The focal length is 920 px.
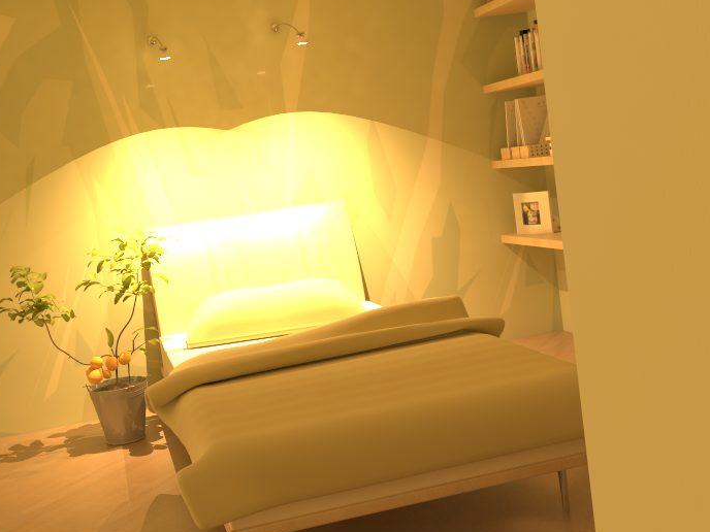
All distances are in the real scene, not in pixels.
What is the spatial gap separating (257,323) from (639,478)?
319 cm

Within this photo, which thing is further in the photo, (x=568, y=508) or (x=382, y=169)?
(x=382, y=169)

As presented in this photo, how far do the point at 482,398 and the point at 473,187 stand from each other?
259cm

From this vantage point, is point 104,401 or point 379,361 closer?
point 379,361

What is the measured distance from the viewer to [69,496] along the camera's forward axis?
3.35 meters

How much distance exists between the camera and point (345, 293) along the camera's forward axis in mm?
4135

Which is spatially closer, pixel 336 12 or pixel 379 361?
pixel 379 361

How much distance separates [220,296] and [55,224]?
2.97 feet

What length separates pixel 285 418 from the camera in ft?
8.08

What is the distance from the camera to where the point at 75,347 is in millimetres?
4383

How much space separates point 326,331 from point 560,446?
114 cm

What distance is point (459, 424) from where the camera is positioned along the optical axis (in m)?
2.41

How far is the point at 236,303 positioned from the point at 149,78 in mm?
1248

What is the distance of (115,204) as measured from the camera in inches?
173

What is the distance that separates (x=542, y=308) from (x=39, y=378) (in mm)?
2661

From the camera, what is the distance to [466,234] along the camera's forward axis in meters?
4.91

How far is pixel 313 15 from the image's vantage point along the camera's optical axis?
15.1ft

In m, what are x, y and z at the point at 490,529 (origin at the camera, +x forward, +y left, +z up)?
(2.63, -0.38, -0.75)

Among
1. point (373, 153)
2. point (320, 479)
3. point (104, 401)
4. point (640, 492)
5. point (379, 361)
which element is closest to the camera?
point (640, 492)

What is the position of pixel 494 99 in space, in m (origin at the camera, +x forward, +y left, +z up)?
(4.90, -0.74, 0.89)

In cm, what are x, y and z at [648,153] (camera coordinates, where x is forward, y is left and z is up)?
(69, -22, 8)

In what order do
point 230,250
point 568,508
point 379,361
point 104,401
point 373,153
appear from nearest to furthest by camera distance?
point 568,508, point 379,361, point 104,401, point 230,250, point 373,153

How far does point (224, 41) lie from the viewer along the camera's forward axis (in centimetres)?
448
